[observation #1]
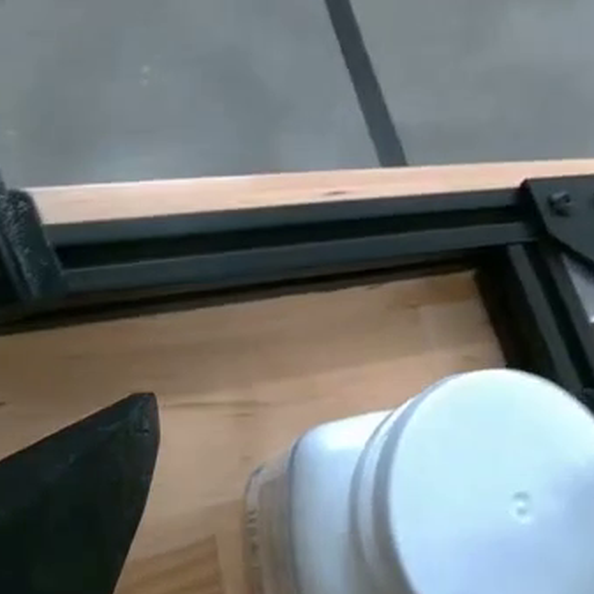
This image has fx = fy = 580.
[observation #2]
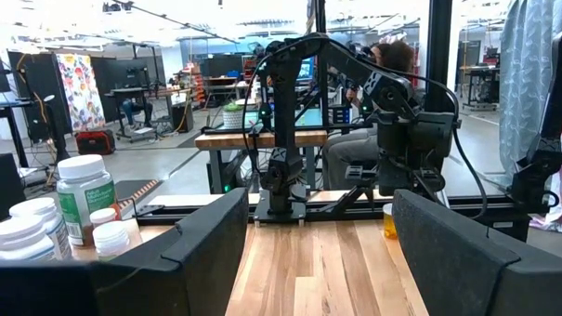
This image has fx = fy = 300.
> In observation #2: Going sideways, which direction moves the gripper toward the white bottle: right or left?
left
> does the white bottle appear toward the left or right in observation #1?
right
